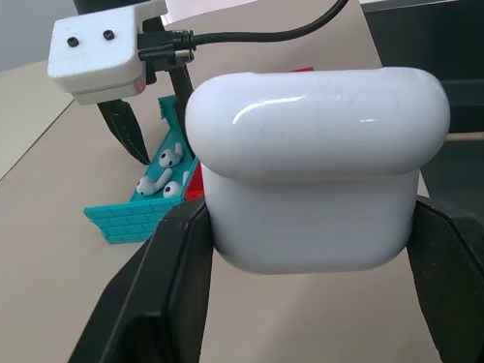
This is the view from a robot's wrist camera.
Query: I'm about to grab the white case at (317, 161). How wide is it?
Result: Maybe 4.5 cm.
